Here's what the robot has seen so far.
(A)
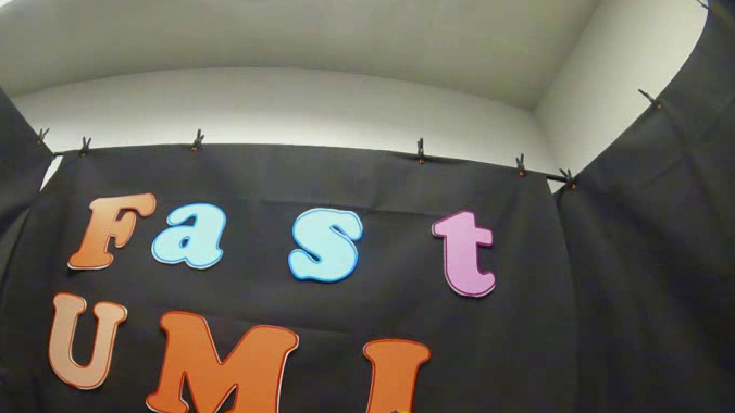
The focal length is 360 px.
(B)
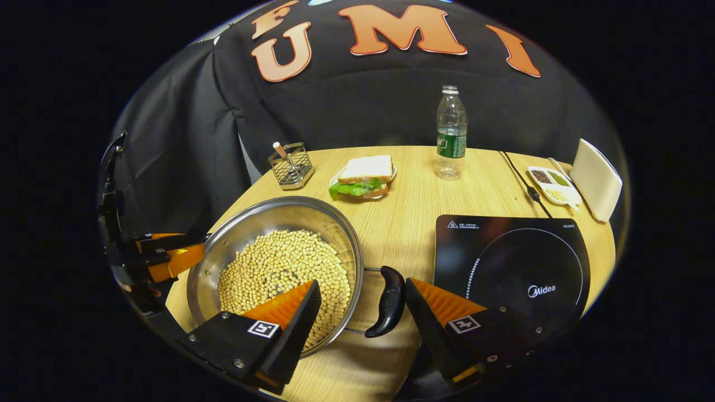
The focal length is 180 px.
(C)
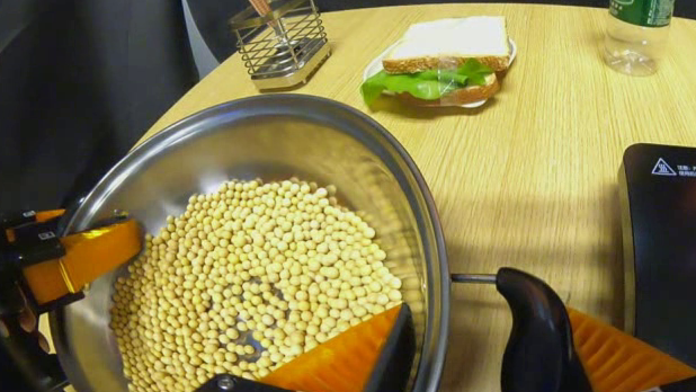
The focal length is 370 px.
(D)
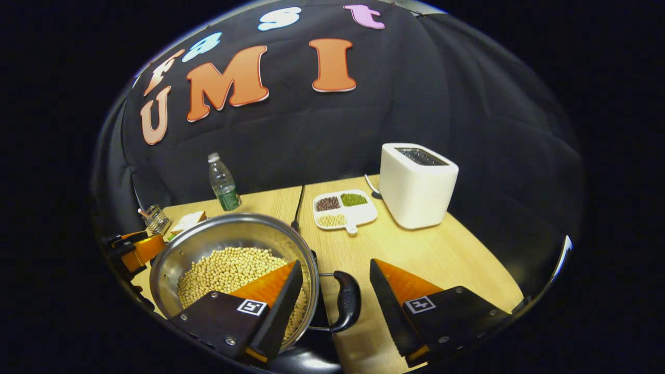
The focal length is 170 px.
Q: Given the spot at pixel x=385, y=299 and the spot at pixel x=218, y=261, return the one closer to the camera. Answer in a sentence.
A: The nearer one is the spot at pixel x=385, y=299.
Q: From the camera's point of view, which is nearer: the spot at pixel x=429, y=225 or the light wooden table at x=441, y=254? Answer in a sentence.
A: That's the light wooden table at x=441, y=254.
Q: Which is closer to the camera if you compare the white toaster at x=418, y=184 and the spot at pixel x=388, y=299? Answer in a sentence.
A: That would be the spot at pixel x=388, y=299.
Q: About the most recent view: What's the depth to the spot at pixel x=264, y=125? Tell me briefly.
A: Somewhere near 19.9 inches.
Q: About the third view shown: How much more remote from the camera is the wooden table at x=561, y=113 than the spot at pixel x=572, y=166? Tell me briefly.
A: Close to 1.4 inches.
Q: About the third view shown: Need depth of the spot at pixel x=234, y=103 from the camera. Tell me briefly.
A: 8.7 inches, roughly.
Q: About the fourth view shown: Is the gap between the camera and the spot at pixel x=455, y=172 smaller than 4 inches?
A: no
